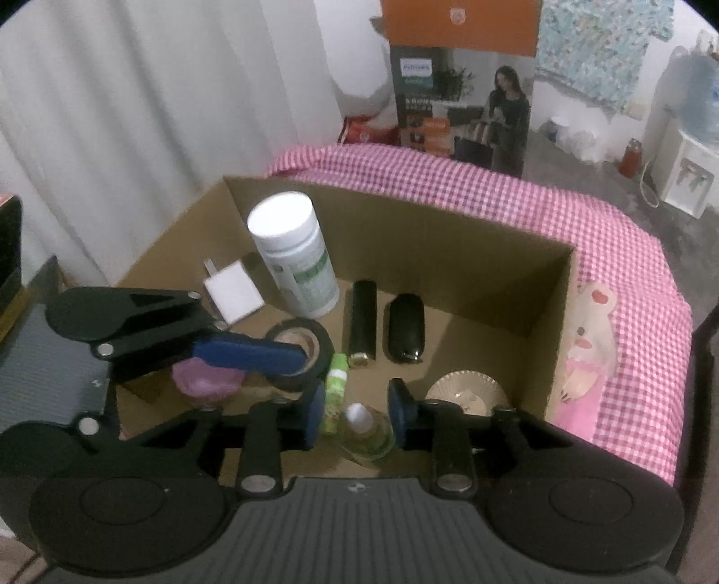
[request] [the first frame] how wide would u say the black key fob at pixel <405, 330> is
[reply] 0.033 m
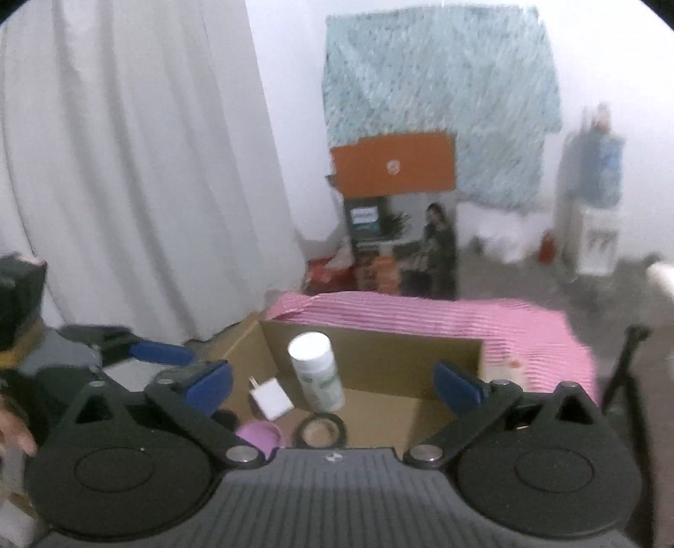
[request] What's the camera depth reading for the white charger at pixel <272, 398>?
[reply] 0.381 m
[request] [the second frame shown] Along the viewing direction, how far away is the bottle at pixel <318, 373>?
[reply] 0.350 m
